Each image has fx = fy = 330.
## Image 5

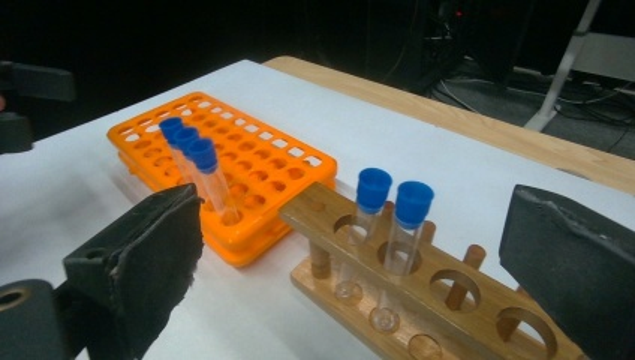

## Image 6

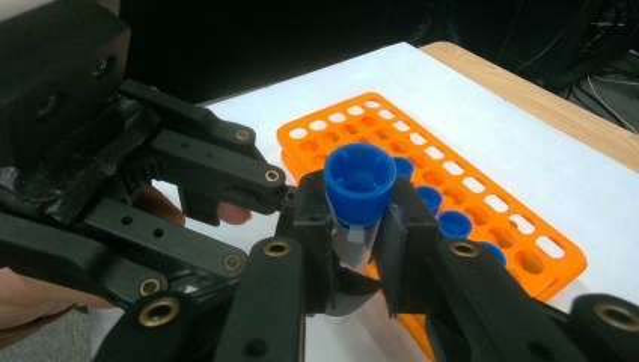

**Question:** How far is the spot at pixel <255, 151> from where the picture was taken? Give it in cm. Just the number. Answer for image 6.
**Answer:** 13.7

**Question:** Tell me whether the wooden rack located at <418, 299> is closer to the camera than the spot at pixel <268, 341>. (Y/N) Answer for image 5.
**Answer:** Y

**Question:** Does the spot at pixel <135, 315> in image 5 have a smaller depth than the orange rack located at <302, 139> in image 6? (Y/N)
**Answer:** Y

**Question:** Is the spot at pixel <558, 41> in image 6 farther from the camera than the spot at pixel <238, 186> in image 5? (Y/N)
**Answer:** Y

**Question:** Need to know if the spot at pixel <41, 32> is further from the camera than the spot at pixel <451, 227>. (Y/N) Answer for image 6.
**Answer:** N

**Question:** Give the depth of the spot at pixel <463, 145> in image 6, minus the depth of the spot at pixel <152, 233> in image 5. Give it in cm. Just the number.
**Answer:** 30.2

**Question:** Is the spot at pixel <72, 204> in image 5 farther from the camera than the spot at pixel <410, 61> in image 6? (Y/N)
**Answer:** N

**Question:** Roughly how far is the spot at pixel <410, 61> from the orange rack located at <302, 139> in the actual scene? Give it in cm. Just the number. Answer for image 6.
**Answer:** 28.4

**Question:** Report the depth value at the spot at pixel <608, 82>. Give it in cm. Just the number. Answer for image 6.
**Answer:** 154.1

